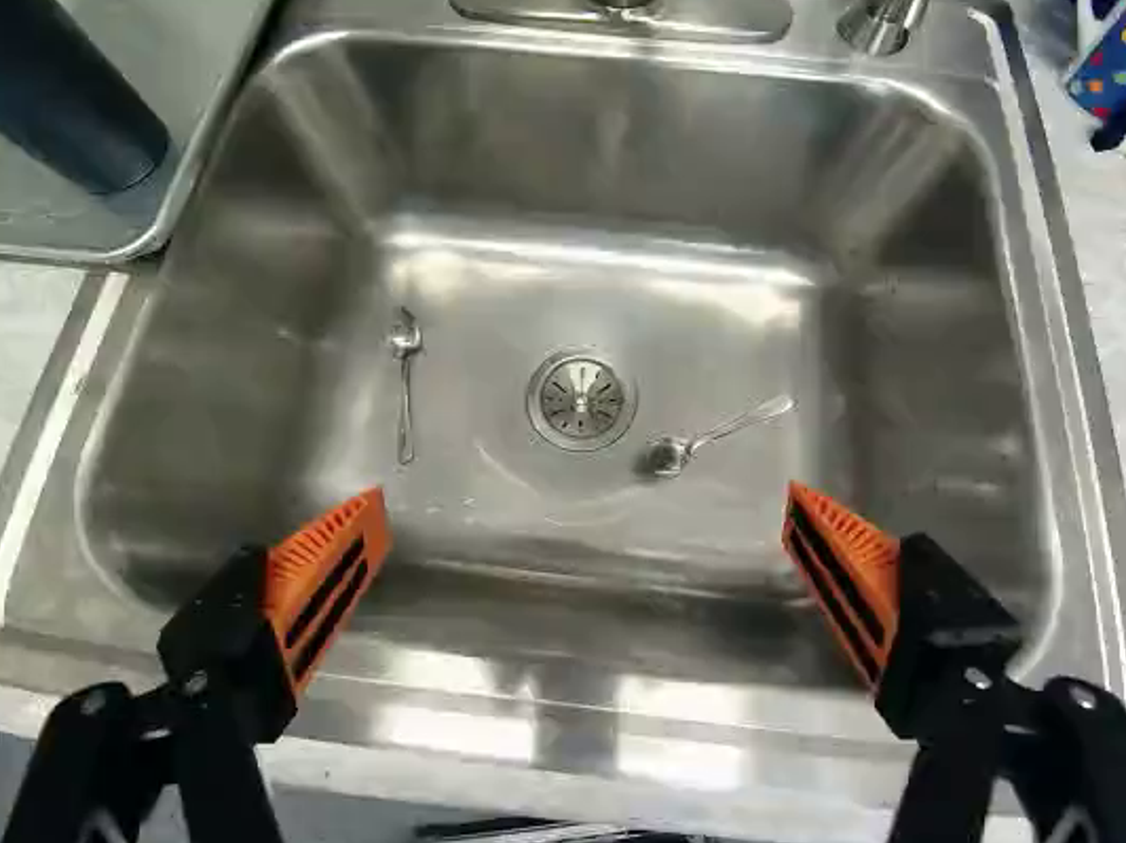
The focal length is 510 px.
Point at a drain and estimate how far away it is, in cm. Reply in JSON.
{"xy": [584, 400], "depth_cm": 51.0}
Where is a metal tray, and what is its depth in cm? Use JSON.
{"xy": [138, 250], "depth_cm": 28.8}
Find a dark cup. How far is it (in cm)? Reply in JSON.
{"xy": [20, 43], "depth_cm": 24.2}
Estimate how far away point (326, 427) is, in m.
0.466
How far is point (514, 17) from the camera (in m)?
0.374
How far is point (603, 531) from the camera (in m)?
0.470
